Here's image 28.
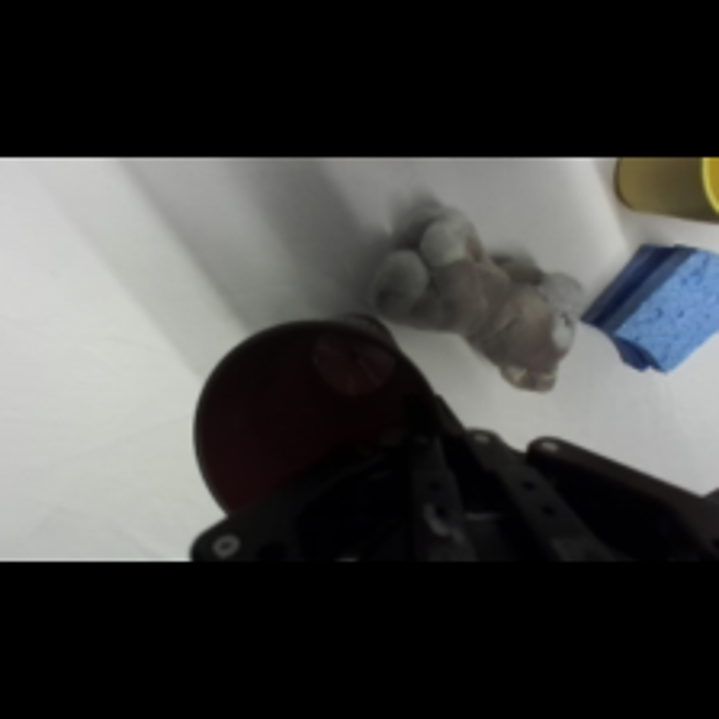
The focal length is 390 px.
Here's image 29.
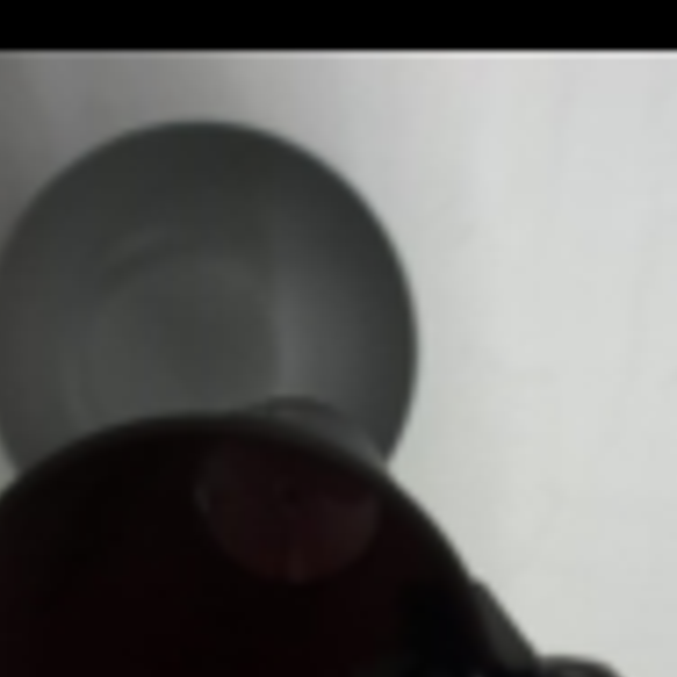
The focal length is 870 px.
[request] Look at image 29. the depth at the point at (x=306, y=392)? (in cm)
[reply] 40.7
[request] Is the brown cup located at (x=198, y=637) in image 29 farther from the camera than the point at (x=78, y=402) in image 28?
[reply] Nope.
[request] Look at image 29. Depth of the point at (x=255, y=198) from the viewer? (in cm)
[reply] 38.6
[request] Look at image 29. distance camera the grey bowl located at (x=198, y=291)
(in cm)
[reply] 40.5
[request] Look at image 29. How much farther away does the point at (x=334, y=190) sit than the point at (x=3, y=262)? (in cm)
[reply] 5.7
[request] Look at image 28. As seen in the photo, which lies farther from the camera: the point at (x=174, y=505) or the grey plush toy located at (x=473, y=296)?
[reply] point at (x=174, y=505)
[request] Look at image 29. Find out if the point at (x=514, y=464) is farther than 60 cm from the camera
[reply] Nope.
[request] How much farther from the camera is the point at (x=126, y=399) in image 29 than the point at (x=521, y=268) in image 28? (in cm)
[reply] 15.2
